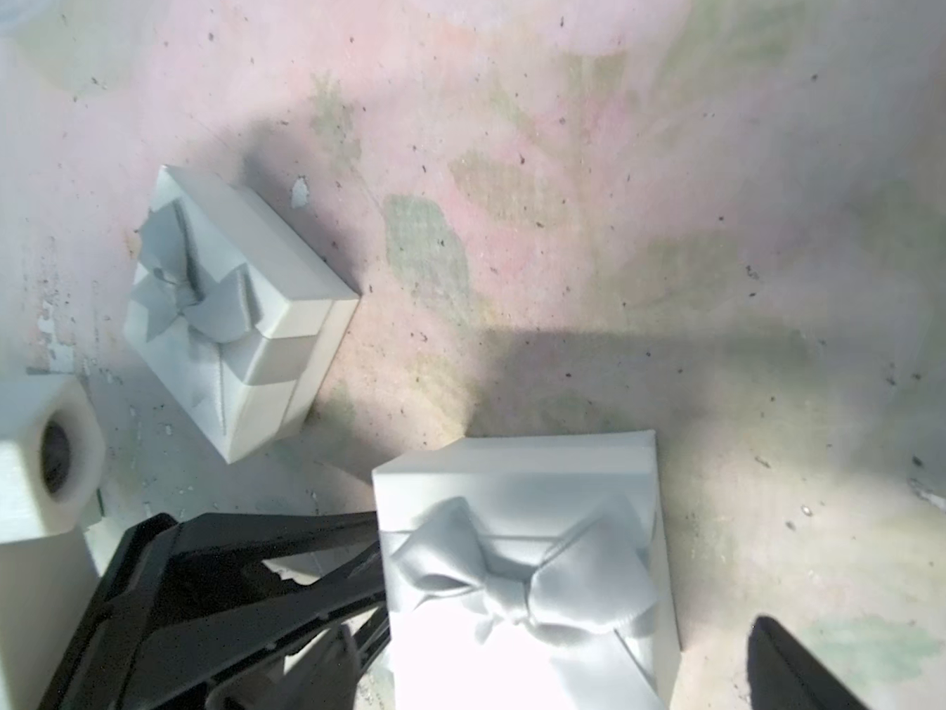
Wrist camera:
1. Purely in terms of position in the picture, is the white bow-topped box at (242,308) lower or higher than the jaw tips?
higher
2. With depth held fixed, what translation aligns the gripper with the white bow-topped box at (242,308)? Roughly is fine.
left: 99 mm, up: 35 mm
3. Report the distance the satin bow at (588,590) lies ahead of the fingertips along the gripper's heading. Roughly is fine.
13 mm
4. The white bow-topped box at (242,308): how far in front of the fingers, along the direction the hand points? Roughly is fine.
83 mm
